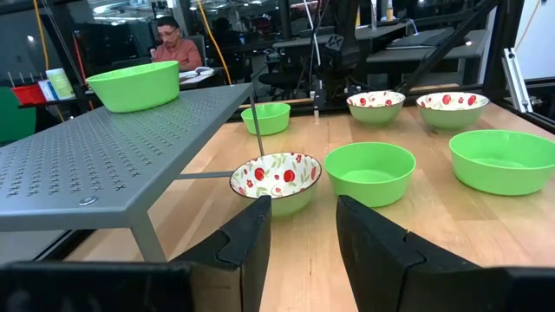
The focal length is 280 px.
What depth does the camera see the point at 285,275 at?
0.291 m
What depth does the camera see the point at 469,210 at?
0.335 m
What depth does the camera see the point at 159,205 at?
0.449 m
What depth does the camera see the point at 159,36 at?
2.090 m
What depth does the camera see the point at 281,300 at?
0.265 m
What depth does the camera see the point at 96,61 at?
2.469 m
